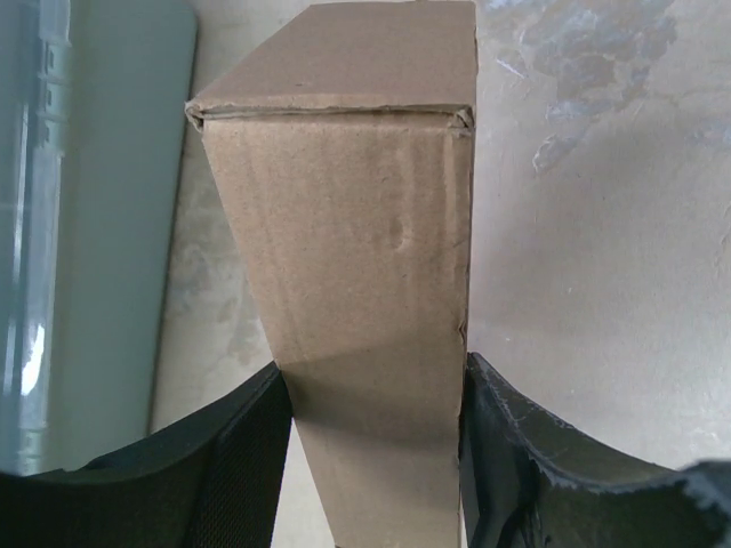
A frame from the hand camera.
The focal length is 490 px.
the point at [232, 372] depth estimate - 16 inches
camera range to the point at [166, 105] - 14 inches
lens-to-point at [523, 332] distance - 11 inches
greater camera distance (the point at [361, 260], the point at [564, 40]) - The point at [564, 40]
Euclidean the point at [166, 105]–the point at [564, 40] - 11 inches
